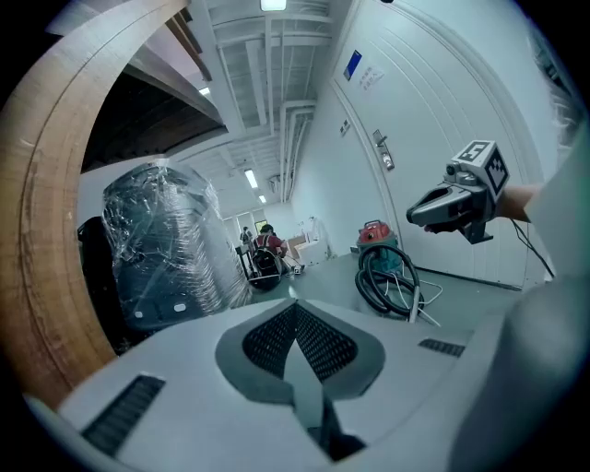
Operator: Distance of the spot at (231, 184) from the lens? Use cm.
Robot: 408.9 centimetres
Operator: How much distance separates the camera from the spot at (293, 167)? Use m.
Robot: 3.668 metres
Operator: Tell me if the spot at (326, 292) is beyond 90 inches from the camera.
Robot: no
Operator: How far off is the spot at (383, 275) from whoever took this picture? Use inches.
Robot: 31.4 inches
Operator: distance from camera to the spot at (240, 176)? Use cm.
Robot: 361.2 centimetres
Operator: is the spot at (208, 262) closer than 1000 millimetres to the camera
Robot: yes
